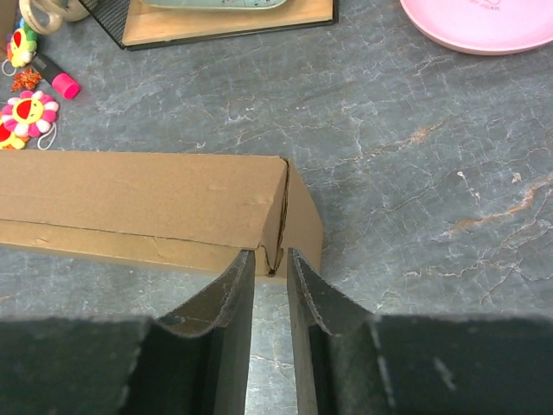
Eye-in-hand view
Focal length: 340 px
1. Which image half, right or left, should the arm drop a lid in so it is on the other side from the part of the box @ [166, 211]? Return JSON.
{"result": "right"}
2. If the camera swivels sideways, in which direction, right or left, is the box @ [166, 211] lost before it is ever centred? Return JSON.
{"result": "right"}
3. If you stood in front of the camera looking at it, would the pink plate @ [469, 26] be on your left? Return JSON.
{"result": "yes"}
